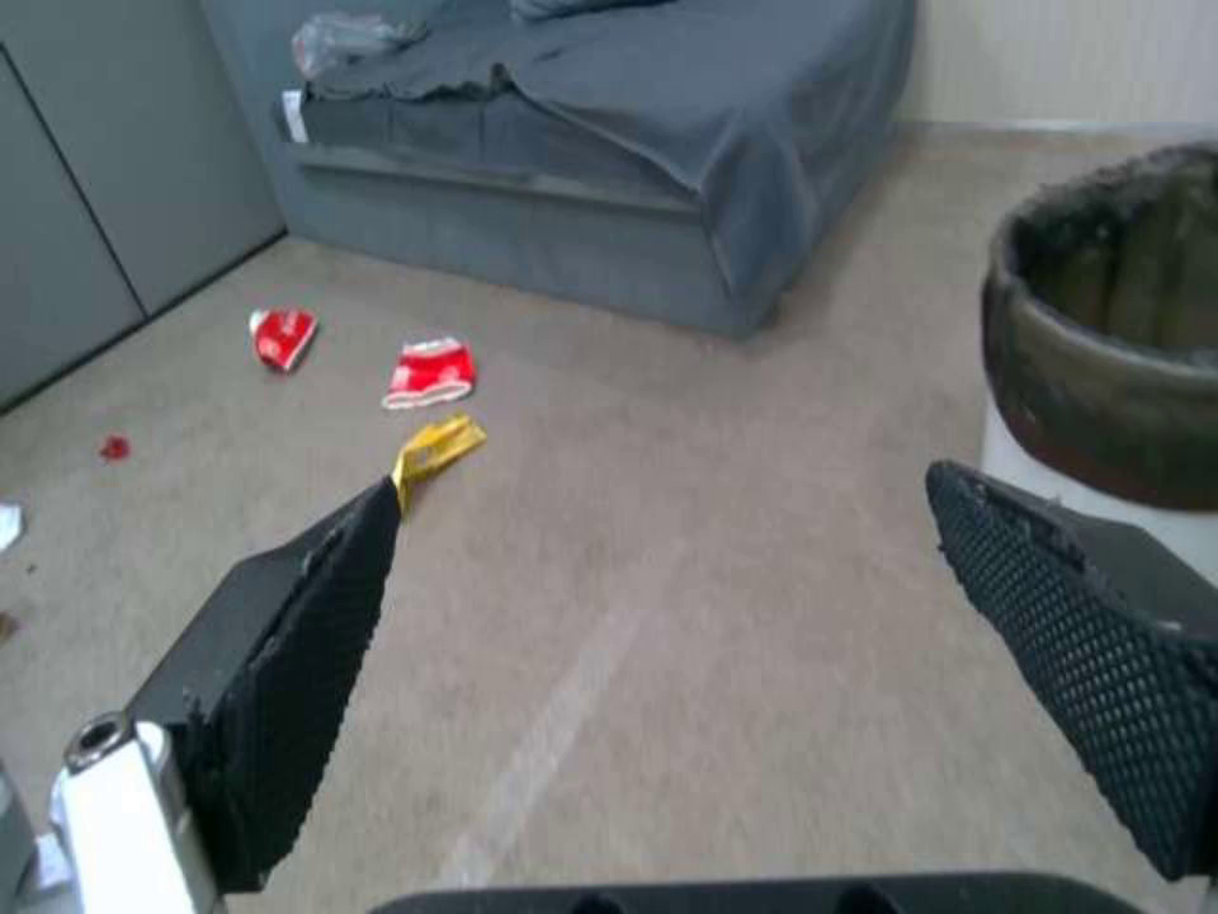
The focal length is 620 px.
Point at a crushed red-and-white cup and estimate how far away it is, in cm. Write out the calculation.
Pixel: (433, 372)
Opposite edges: (391, 378), (475, 365)
Size in the image = √((475 − 391)² + (378 − 365)²) = 85 px
True size ≈ 14.7 cm
Distance from the camera = focal length × true size / size in the image = 620 × 14.7 / 85 = 107.2 cm
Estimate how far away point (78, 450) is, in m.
1.172
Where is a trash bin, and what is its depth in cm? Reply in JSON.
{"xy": [1101, 283], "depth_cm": 55.4}
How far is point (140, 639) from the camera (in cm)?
81.0
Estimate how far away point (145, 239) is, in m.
1.479
